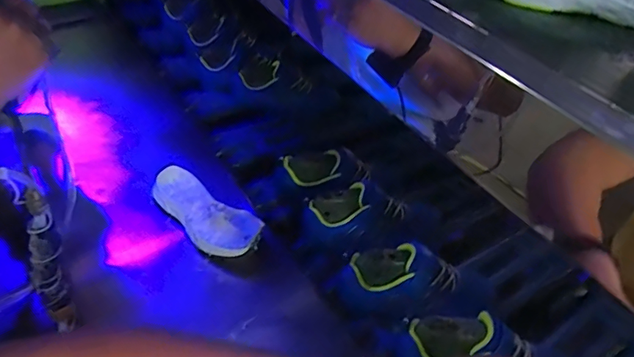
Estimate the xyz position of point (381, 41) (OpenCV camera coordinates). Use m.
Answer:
(0.113, -0.242, 0.847)

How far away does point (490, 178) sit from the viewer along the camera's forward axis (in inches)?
35.26

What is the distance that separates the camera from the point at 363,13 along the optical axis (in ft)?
2.74

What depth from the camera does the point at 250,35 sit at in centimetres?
94.6

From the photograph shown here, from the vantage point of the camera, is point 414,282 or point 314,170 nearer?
point 414,282

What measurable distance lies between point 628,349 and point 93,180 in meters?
0.72

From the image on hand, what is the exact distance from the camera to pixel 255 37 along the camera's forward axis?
3.138 feet

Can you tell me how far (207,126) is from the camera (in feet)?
2.76

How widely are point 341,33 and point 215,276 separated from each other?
1.634ft

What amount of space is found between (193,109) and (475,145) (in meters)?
0.56

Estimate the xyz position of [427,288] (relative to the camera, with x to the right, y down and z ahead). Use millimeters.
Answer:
(132, 130, 574)

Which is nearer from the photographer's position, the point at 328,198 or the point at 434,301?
the point at 434,301

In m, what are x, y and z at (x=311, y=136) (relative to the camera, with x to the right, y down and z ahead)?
(-0.010, -0.079, 0.888)

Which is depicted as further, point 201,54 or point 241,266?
point 201,54

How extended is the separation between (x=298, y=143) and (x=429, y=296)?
40.7 centimetres

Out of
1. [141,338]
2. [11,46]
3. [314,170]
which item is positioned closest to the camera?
[141,338]

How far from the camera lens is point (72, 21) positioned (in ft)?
2.90

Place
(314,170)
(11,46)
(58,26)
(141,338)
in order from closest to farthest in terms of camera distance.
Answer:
(141,338), (11,46), (314,170), (58,26)

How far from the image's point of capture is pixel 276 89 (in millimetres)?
854

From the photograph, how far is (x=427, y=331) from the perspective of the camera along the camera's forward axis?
1.708ft

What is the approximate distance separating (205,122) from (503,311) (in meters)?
0.56

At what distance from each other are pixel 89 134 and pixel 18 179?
1.313 feet

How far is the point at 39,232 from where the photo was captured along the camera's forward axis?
412 mm
